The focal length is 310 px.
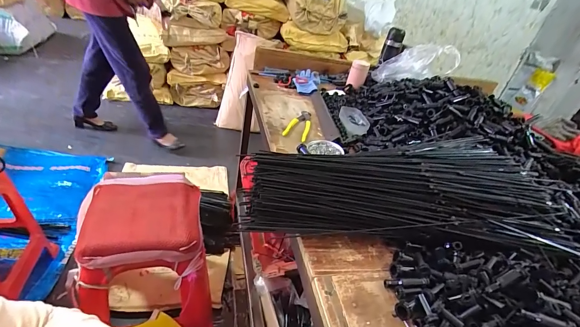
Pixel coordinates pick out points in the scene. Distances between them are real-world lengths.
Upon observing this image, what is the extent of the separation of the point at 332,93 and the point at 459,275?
0.749m

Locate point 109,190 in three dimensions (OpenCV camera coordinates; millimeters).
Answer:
(-512, 76, 891)

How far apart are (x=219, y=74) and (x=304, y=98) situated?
4.481 ft

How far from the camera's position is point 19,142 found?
1686 mm

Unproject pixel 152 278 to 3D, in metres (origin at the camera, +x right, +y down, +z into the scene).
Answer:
(-0.512, 0.426, 1.166)

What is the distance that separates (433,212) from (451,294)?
0.441 ft

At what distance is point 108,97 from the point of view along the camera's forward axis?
6.905 feet

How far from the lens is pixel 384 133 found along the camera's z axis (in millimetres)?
843

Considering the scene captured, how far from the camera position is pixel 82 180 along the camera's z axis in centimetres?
150.6

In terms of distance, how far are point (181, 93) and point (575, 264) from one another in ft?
7.298

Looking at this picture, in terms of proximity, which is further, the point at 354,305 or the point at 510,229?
the point at 510,229

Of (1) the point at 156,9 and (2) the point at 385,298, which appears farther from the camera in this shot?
(1) the point at 156,9

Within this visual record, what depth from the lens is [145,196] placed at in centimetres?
89.5

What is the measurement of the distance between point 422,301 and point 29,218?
1.267m

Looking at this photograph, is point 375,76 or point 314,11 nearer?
point 375,76

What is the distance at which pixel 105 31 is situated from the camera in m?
1.388

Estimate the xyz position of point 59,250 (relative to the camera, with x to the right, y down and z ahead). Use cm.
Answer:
(-87.9, 33.2, 119.6)

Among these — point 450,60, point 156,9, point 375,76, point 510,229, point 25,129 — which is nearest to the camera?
point 510,229

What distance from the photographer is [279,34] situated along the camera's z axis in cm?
209.5

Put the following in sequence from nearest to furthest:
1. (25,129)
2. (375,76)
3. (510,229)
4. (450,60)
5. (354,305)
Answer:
1. (354,305)
2. (510,229)
3. (450,60)
4. (375,76)
5. (25,129)

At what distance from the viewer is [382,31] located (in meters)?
2.132

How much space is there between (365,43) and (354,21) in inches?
6.13

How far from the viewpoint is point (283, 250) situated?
1.304 metres
